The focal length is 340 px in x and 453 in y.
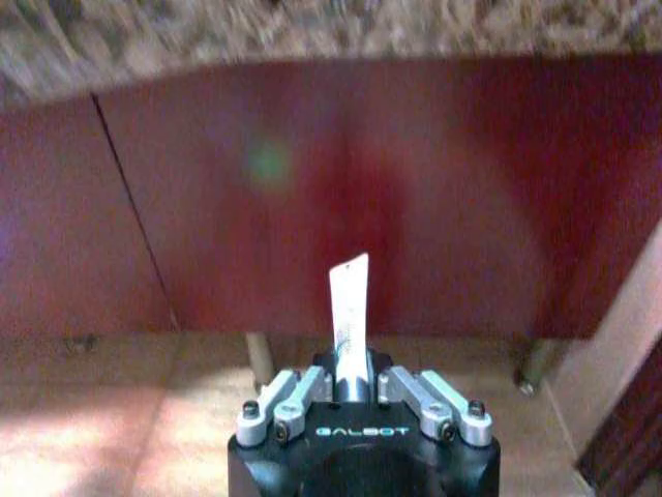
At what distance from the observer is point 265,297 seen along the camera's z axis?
1.867 feet

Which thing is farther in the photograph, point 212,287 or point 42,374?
point 42,374

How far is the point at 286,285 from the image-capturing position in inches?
21.85

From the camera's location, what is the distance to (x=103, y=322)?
1.996ft

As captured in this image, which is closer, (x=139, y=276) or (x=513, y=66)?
(x=513, y=66)

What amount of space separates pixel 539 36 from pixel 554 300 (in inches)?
14.08

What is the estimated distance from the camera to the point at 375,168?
1.474 ft

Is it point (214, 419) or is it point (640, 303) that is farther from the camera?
point (214, 419)

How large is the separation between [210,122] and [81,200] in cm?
22.6

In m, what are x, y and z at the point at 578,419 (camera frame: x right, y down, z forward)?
(0.482, 0.240, 0.654)

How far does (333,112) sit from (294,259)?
18.8 centimetres

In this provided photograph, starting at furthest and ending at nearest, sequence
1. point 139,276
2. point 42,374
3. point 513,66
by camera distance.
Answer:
point 42,374 > point 139,276 > point 513,66

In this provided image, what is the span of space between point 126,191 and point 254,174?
0.618ft

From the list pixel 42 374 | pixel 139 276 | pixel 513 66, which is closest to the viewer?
pixel 513 66

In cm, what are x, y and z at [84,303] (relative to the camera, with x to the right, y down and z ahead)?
(-43.7, 6.3, 58.7)

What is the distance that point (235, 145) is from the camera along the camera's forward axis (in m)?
0.439

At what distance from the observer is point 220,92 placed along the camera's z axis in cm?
40.8

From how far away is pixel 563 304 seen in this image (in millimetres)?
558

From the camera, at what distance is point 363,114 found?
41.5 cm

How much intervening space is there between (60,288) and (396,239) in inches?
22.26

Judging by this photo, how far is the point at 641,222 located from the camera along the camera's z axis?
18.70 inches

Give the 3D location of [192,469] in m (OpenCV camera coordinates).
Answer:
(-0.284, 0.324, 0.678)

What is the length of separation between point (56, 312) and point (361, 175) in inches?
22.56
